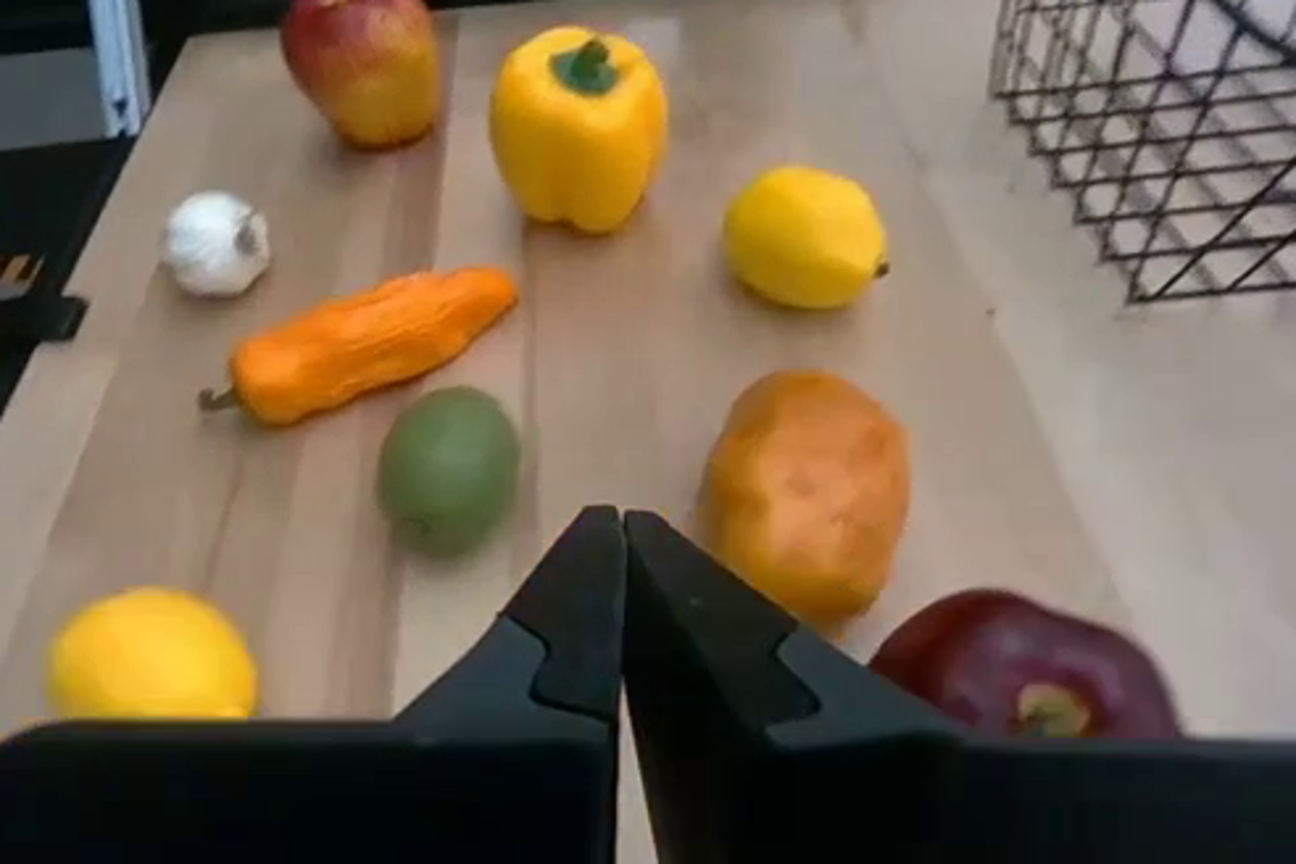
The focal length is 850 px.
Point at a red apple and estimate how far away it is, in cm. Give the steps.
Location: (359, 38)
Opposite edges: (311, 100), (423, 5)
Apparent size = √((423 - 311)² + (100 - 5)²) = 147 px
Physical size ≈ 7.2 cm
Depth = focal length × physical size / apparent size = 850 × 7.2 / 147 = 41.6 cm
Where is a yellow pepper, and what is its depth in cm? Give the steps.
Location: (580, 90)
Opposite edges: (555, 219), (599, 34)
Apparent size = √((599 - 555)² + (219 - 34)²) = 190 px
Physical size ≈ 7.8 cm
Depth = focal length × physical size / apparent size = 850 × 7.8 / 190 = 34.9 cm
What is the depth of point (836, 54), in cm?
47.6
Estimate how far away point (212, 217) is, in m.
0.371
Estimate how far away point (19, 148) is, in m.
2.003
